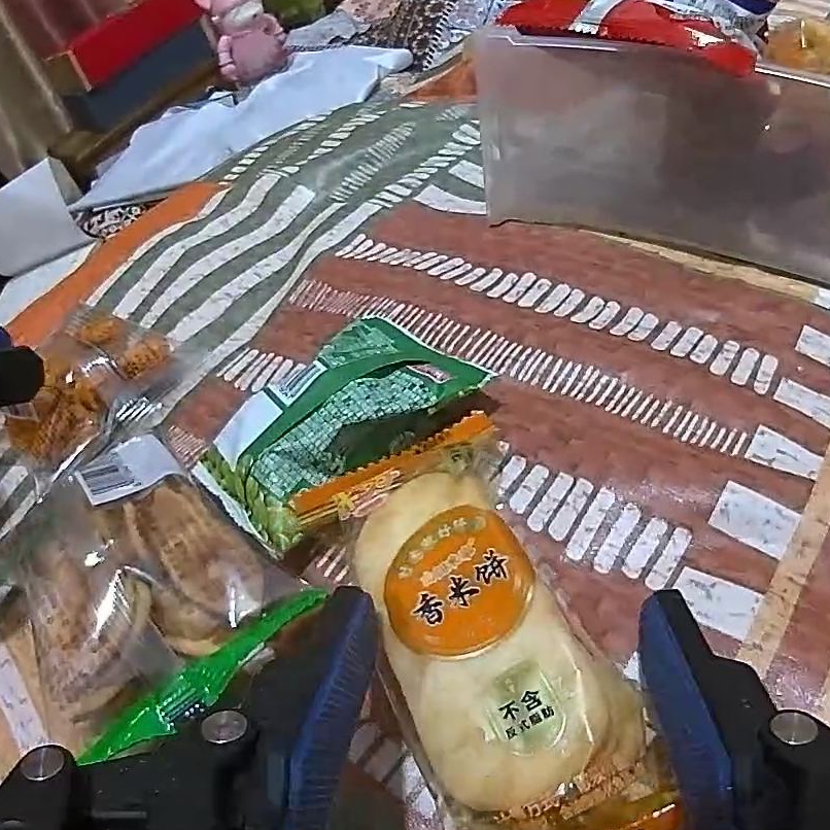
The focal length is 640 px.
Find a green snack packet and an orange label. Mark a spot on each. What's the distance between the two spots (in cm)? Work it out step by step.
Green snack packet: pixel (375, 393), depth ≈ 16.0 cm
Orange label: pixel (460, 579), depth ≈ 11.2 cm
Offset in the image plane ≈ 4.5 cm
Depth offset = 16.0 − 11.2 = 4.8 cm
Total distance = √(offset in the image plane² + depth offset²) = √(4.5² + 4.8²) = 6.6 cm
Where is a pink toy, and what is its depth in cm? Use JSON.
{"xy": [249, 35], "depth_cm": 82.6}
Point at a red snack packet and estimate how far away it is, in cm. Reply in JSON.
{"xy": [615, 16], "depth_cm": 16.7}
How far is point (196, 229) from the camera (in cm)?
27.4
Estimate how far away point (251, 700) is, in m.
0.080
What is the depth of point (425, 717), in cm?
10.3
